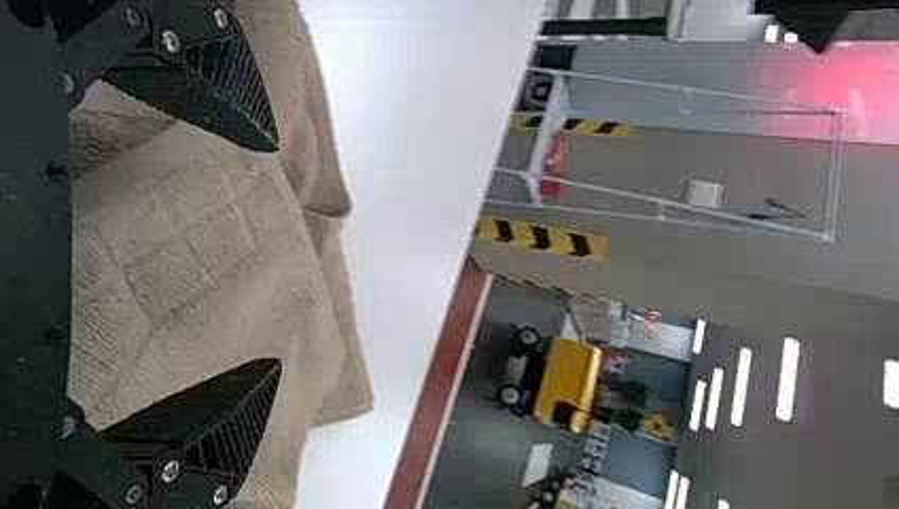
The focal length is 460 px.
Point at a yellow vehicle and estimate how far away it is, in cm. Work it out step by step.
Pixel: (560, 378)
Endpoints: (540, 420), (562, 340)
Size in the image = sqrt((562 - 540)^2 + (420 - 340)^2) = 83 px
Physical size: about 69.2 cm
Depth = focal length * physical size / size in the image = 460 * 69.2 / 83 = 383.5 cm
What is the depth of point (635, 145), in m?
2.258
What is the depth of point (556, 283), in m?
2.767
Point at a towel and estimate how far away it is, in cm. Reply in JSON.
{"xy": [210, 281], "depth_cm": 24.9}
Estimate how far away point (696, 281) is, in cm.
208.0
